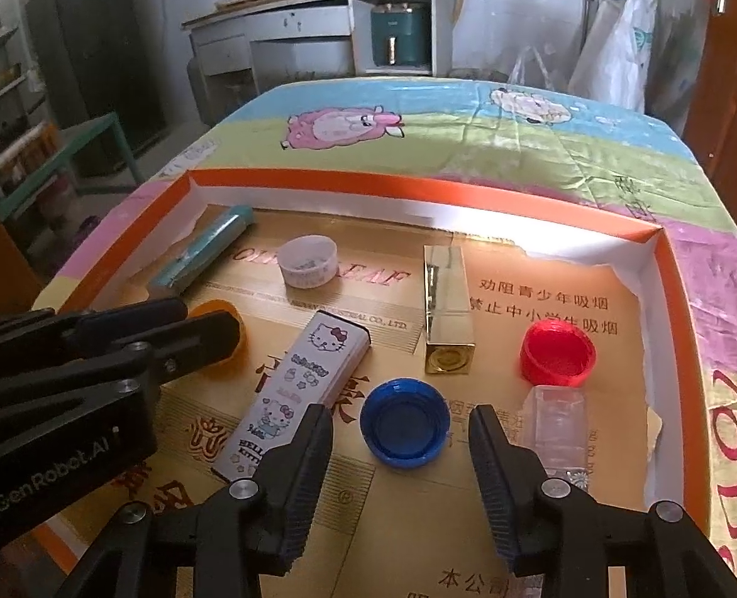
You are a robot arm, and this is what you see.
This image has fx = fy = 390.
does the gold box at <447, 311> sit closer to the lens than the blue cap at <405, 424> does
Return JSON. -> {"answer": false}
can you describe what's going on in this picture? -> a black gripper is reaching over a shallow cardboard tray that holds bottle caps and a few small slim containers. the tray sits on a colorful cloth printed with cartoon animals. behind it there's a room with a white desk and some plastic bags.
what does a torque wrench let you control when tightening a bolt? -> how much torque you apply
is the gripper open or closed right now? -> it's open
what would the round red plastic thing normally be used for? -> closing a bottle
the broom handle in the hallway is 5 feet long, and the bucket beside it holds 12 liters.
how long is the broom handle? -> 5 feet
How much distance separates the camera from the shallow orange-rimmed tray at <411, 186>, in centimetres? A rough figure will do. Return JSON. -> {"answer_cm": 20}
